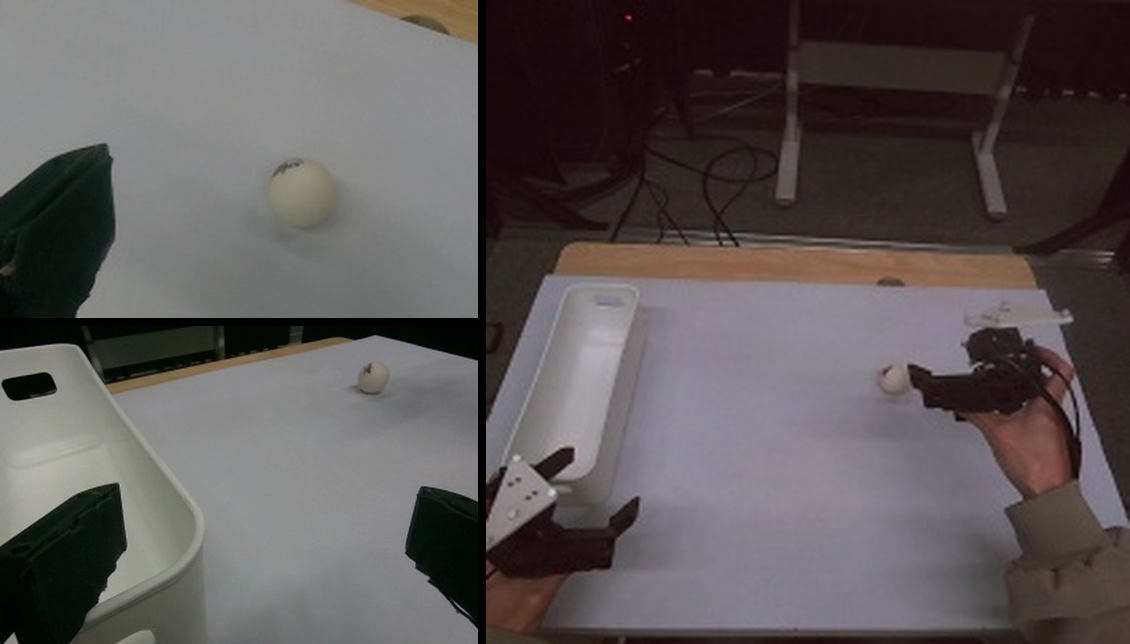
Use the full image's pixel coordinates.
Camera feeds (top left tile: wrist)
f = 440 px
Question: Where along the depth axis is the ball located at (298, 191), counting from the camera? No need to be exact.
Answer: 24 cm

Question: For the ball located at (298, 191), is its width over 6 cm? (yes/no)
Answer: no

